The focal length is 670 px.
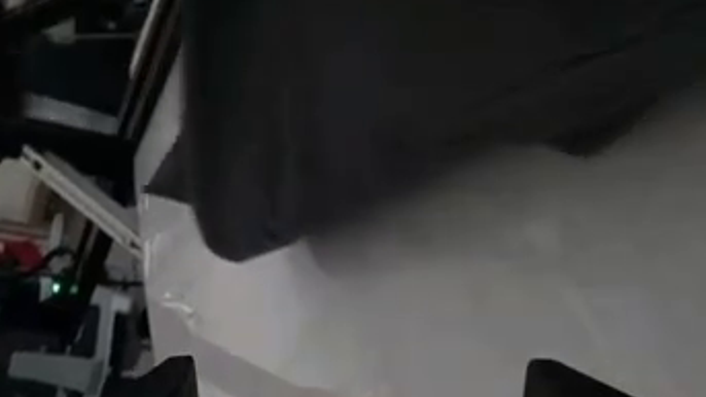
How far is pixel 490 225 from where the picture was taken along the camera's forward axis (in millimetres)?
225

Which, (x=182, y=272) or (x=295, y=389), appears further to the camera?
(x=182, y=272)

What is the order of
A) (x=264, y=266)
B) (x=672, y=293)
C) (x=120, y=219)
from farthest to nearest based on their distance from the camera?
(x=120, y=219) → (x=264, y=266) → (x=672, y=293)

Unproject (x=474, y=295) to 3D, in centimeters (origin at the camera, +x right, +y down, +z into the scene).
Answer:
(4.0, 3.3, 22.5)

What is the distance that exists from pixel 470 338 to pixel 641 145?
3.13 inches

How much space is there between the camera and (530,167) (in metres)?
0.215

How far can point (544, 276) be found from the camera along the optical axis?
20.2 cm

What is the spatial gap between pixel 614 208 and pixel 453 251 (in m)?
0.063

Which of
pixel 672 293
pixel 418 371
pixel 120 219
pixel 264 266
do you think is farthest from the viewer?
pixel 120 219

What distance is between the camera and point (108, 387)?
1.977 metres

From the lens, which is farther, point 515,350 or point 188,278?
point 188,278

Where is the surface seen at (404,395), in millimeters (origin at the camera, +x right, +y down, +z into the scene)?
(19, 73, 244)

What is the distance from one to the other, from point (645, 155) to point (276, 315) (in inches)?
8.35

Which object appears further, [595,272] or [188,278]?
[188,278]

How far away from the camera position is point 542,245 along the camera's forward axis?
0.205m

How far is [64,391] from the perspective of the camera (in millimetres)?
1994

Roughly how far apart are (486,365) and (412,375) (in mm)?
38

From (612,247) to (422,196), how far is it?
84 millimetres

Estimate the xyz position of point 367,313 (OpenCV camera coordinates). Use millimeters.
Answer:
(6, 48, 275)

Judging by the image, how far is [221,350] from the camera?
1.307 ft

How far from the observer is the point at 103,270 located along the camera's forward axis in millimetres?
724

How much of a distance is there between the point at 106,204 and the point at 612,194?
0.486 meters

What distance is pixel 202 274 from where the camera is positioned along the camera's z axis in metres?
0.448
